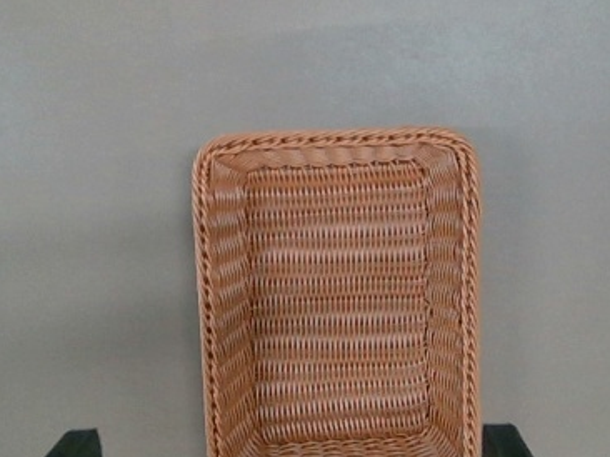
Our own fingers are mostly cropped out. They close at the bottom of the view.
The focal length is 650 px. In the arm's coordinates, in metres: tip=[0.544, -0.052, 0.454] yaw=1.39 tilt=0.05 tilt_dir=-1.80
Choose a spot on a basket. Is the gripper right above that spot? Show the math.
Basket: at (337, 234)
Going straight down, the gripper lands at: (342, 212)
Gap right in the image ≈ -0.005 m
Gap up in the image ≈ -0.020 m
Image right, in the arm's axes = (cos(yaw), sin(yaw)) = (cos(1.39), sin(1.39)) = (0.180, 0.984)
Image up, in the arm's axes = (-sin(yaw), cos(yaw)) = (-0.984, 0.180)
Move = gap right * image right + gap up * image up = -0.005 * (0.180, 0.984) + (-0.020) * (-0.984, 0.180) = (0.019, -0.009) m
Goal = tip + move = (0.544, -0.052) + (0.019, -0.009) = (0.563, -0.061) m
Distance to move = sqrt(0.019^2 + (-0.009)^2) = 0.021 m
Lined up (within 0.02 m)? 0.021 >= 0.02, so no
